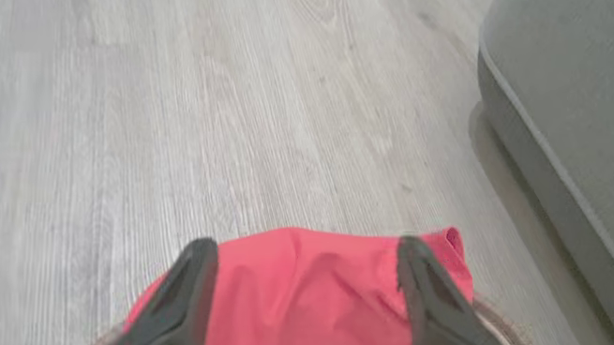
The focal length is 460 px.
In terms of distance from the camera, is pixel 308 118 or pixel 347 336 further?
pixel 308 118

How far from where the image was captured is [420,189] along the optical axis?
54.8 centimetres

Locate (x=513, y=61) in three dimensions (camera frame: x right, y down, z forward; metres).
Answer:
(0.213, -0.116, 0.473)

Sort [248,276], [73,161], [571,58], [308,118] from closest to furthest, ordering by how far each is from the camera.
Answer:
[248,276] < [571,58] < [73,161] < [308,118]

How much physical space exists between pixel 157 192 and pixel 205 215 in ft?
0.20

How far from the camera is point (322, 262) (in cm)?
29.1

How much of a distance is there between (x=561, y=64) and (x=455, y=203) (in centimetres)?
19.5

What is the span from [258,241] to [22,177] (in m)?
0.33

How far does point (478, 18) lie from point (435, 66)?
161mm

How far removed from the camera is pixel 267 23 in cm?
68.9

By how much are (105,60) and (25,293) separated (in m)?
0.32

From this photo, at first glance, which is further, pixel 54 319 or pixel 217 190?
pixel 217 190

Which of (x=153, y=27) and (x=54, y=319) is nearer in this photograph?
(x=54, y=319)

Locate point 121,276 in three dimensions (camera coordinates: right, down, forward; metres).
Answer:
(-0.181, 0.101, 0.445)

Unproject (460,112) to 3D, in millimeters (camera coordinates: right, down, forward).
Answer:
(212, -84, 632)

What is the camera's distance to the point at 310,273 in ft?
0.94

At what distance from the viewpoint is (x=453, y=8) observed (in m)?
0.77

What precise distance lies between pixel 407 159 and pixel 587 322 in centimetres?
27.0

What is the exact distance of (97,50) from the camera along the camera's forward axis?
61.6cm

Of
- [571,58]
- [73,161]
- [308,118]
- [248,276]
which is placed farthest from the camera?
[308,118]

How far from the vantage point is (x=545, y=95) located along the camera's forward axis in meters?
0.44

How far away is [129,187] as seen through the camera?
1.653 ft

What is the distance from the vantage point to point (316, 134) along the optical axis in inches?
22.81
